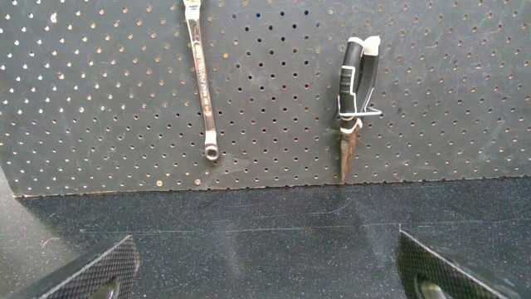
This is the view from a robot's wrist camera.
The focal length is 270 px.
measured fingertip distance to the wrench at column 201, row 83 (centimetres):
25
